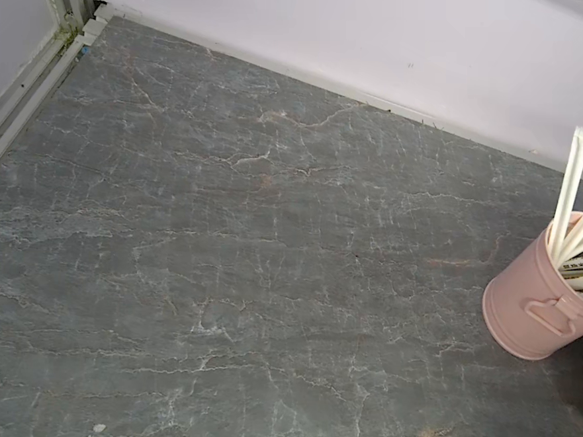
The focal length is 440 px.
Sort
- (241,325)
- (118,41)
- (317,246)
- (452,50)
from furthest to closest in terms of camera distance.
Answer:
1. (118,41)
2. (452,50)
3. (317,246)
4. (241,325)

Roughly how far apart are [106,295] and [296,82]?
0.32 m

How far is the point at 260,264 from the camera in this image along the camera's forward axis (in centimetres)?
43.1

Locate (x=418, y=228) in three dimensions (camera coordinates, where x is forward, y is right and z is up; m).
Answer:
(0.476, 0.142, -0.011)

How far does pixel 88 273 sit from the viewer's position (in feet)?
1.34

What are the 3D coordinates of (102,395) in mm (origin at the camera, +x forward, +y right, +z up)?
(356, -139, -126)

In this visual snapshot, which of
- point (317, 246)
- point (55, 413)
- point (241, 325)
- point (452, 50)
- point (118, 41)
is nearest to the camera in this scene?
point (55, 413)

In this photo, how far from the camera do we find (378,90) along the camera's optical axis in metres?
0.59

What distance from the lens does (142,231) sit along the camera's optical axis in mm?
435

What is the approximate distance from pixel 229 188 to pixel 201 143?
0.06 m

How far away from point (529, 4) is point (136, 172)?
44.1 cm

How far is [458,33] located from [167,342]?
43.7cm

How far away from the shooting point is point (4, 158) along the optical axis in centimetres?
46.0

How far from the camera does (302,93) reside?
56.1 centimetres

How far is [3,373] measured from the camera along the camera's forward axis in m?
0.36

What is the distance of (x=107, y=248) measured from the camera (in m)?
0.42

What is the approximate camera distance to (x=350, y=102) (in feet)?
1.86

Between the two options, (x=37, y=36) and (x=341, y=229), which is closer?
(x=341, y=229)

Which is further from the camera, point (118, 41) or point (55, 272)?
point (118, 41)

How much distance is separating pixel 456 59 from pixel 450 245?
22.0cm

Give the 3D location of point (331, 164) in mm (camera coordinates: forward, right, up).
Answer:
(509, 50, 56)

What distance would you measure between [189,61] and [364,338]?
0.36 metres
